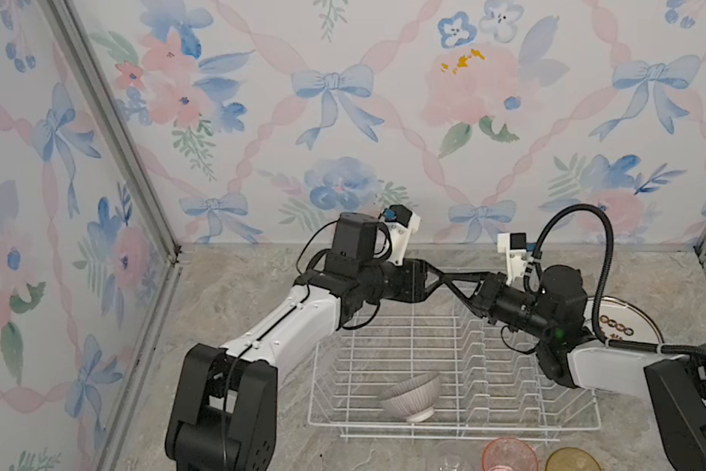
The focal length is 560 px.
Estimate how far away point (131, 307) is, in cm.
112.6
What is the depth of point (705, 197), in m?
1.16
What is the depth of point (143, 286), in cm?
116.9
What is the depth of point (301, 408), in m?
0.98
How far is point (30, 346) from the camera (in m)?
0.79
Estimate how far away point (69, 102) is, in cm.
91.5
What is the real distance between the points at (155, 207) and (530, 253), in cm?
77.6
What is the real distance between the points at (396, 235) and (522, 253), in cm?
20.0
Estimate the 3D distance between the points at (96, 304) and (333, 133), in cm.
52.9
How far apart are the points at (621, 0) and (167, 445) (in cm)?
89.6
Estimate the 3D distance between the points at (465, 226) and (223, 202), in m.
0.52
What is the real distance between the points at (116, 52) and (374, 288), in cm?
59.3
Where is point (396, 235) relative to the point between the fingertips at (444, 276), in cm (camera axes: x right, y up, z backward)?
-7.8, 6.0, 5.3
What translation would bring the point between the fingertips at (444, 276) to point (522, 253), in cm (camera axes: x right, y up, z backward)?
12.0, 3.4, 3.4
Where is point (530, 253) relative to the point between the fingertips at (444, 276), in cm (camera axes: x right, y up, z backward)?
13.4, 3.4, 3.3
